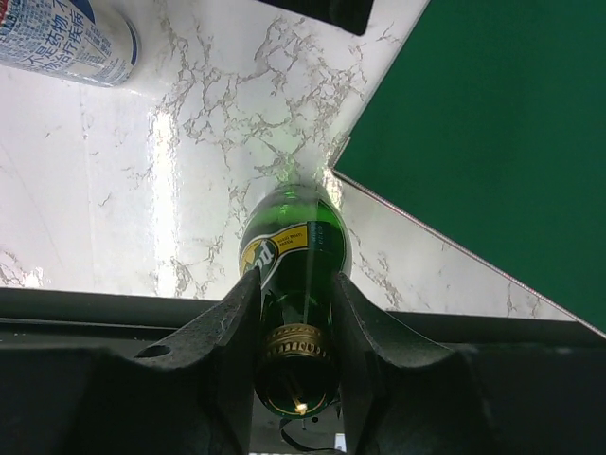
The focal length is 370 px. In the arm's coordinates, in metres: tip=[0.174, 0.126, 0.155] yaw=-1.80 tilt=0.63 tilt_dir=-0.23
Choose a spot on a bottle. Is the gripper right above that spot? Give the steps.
Bottle: pixel (295, 237)
Where the gripper would land: (296, 267)
Gap right in the image ≈ 0.000 m
Gap up in the image ≈ 0.008 m
Image right, in the arm's axes = (cos(yaw), sin(yaw)) = (cos(-1.80), sin(-1.80)) = (-0.227, -0.974)
Image up, in the arm's axes = (-sin(yaw), cos(yaw)) = (0.974, -0.227)
Move = gap right * image right + gap up * image up = 0.000 * (-0.227, -0.974) + 0.008 * (0.974, -0.227) = (0.008, -0.002) m
New position = tip + move = (0.174, 0.126) + (0.008, -0.002) = (0.182, 0.124) m
Distance to move = sqrt(0.008^2 + (-0.002)^2) = 0.008 m
Lined up (within 0.02 m)? 0.008 < 0.02, so yes
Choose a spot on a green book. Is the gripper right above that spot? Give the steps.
Green book: pixel (478, 136)
Where the gripper would land: (296, 267)
Gap right in the image ≈ 0.127 m
Gap up in the image ≈ 0.055 m
Image right, in the arm's axes = (cos(yaw), sin(yaw)) = (cos(-1.80), sin(-1.80)) = (-0.227, -0.974)
Image up, in the arm's axes = (-sin(yaw), cos(yaw)) = (0.974, -0.227)
Move = gap right * image right + gap up * image up = 0.127 * (-0.227, -0.974) + 0.055 * (0.974, -0.227) = (0.025, -0.136) m
New position = tip + move = (0.174, 0.126) + (0.025, -0.136) = (0.199, -0.010) m
Distance to move = sqrt(0.025^2 + (-0.136)^2) = 0.138 m
Lined up (within 0.02 m)? 0.138 >= 0.02, so no
